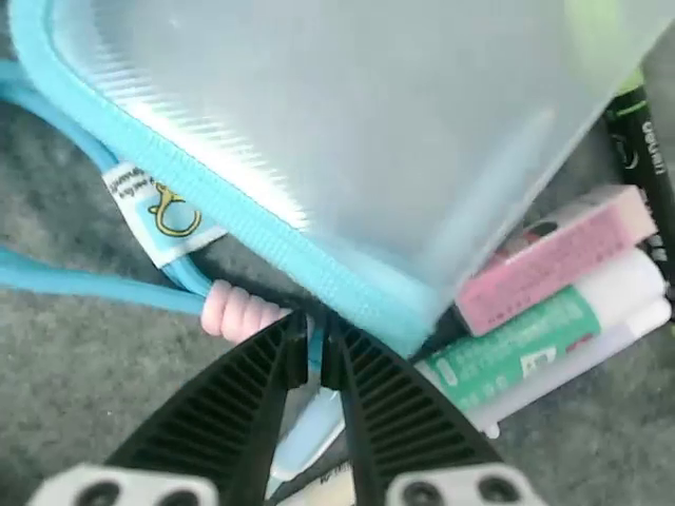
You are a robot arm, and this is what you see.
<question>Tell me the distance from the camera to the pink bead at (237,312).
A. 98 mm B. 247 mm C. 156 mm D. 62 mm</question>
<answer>C</answer>
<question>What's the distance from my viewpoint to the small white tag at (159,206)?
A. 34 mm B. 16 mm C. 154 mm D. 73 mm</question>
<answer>C</answer>
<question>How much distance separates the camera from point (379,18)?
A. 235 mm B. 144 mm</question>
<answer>B</answer>
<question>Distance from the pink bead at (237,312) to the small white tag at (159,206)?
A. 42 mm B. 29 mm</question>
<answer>A</answer>
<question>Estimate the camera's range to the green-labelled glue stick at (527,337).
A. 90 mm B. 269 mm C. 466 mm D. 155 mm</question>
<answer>D</answer>
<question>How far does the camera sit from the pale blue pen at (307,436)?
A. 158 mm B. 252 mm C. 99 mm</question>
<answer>A</answer>
